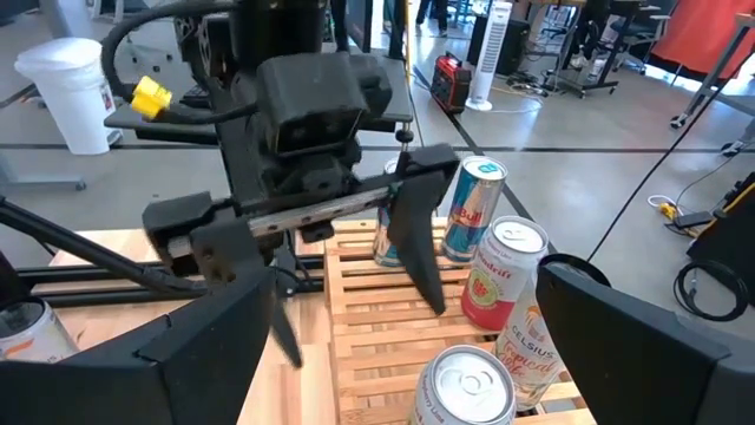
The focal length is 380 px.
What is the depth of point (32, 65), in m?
2.069
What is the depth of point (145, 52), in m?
3.366
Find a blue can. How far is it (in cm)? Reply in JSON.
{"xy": [484, 171], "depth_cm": 44.4}
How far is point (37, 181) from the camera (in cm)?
206.5
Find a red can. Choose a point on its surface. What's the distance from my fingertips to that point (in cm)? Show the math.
Where the fingertips would meet: at (410, 279), depth ≈ 10.9 cm
Red can: at (512, 247), depth ≈ 36.2 cm
Ahead = object depth - fingertip depth = 36.2 - 10.9 = 25.3 cm
Right of the fingertips ≈ 12.1 cm
Down from the fingertips ≈ 1.3 cm
Straight-line distance = √(ahead² + right² + down²) = √(25.3² + 12.1² + 1.3²) = 28.1 cm
